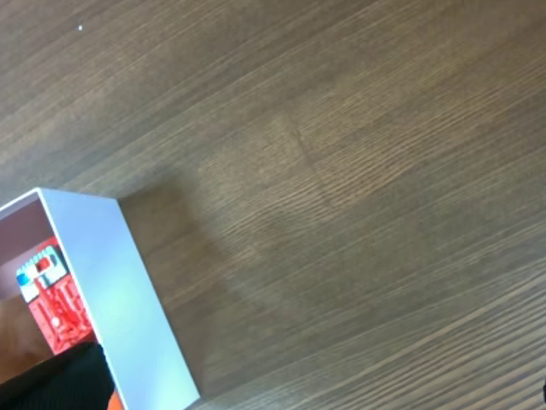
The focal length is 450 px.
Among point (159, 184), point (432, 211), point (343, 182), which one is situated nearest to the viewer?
point (432, 211)

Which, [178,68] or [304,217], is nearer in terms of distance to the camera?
[304,217]

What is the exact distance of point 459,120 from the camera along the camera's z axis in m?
0.347

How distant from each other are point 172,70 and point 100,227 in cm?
15.4

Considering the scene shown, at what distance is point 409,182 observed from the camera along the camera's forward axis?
1.163 feet

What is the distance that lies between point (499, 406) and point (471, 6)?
31.8 cm

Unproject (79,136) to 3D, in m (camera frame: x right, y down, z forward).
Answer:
(-0.179, -0.064, 0.445)

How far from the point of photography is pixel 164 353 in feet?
1.249

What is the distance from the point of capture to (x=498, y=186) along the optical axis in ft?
1.098

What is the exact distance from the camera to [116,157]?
0.432m

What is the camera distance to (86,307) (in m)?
0.328

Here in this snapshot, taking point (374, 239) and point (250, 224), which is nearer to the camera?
point (374, 239)

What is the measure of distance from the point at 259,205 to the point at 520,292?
22.0cm

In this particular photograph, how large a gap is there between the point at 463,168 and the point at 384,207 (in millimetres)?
70

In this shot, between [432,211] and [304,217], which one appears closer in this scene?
[432,211]

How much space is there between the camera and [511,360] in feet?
1.055

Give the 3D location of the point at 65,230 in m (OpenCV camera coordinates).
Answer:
(-0.150, 0.018, 0.351)

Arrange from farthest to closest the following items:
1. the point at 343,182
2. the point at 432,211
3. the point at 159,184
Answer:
1. the point at 159,184
2. the point at 343,182
3. the point at 432,211

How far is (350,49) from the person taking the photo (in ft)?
1.241

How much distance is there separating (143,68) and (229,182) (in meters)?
0.139

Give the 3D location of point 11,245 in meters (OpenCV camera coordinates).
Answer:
(-0.225, 0.035, 0.419)

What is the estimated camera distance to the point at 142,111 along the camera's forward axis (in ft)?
1.406

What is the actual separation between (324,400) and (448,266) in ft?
0.479
